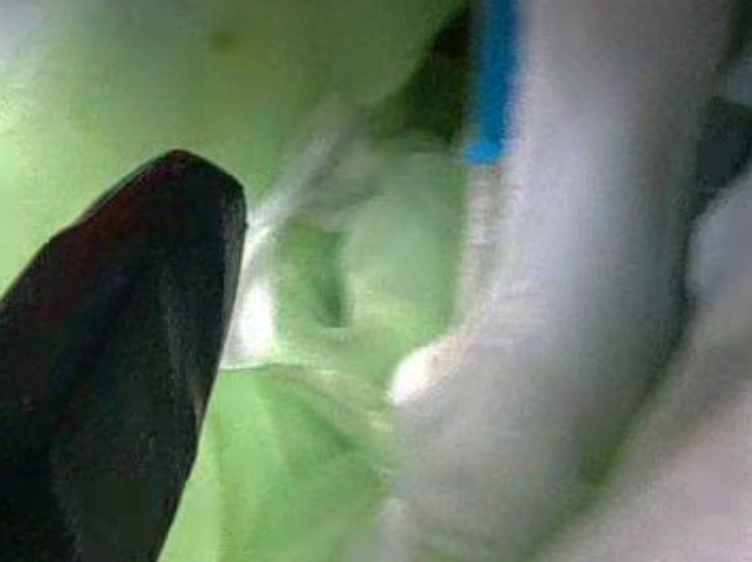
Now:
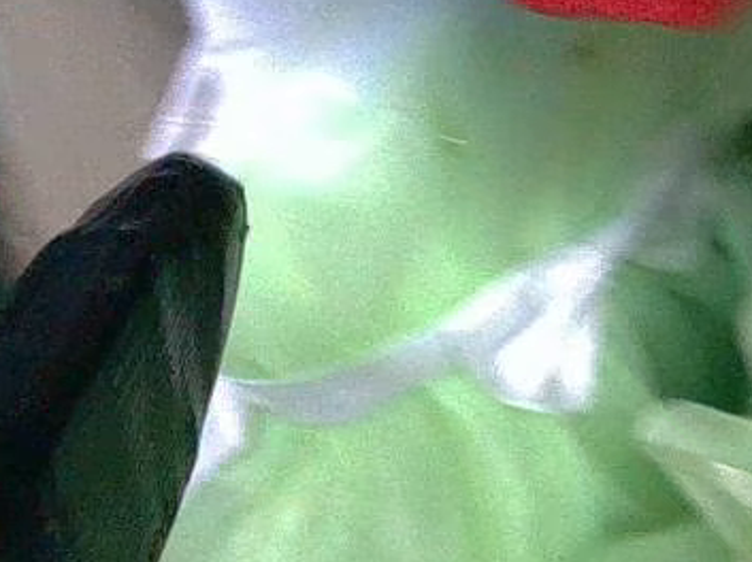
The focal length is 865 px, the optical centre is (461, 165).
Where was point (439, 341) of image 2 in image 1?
hidden
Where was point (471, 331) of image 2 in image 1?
hidden
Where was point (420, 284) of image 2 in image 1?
hidden
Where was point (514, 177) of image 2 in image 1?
hidden
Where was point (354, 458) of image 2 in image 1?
hidden
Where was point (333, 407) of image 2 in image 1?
hidden
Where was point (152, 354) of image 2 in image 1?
on the gripper
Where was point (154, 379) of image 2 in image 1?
on the gripper
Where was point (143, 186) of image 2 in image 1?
on the gripper
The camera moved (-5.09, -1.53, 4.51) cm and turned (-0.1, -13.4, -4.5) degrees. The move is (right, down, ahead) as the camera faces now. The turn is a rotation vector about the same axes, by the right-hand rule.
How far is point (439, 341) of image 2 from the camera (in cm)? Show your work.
In image 1: hidden, so can't triangulate
Depth ~ 32.8 cm
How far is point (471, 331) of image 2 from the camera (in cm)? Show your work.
In image 1: hidden, so can't triangulate
Depth ~ 33.0 cm
